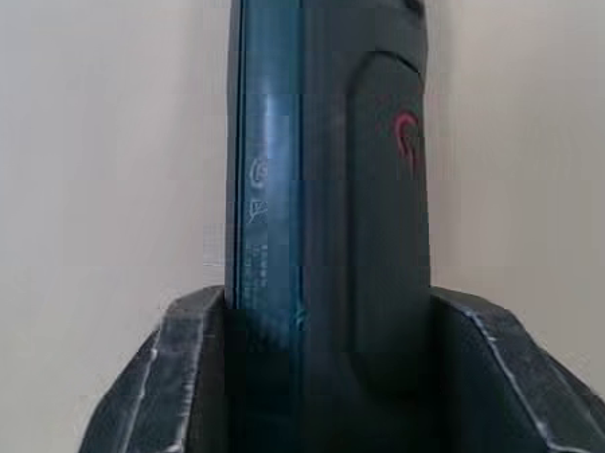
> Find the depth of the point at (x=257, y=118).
Approx. 8.6 cm
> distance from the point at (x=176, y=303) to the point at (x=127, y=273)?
Approx. 3.3 cm
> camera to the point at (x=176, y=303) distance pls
Approx. 8.3 cm
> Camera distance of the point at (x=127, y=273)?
Approx. 11.1 cm
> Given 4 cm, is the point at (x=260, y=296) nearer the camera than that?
No
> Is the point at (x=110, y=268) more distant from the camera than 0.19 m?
No
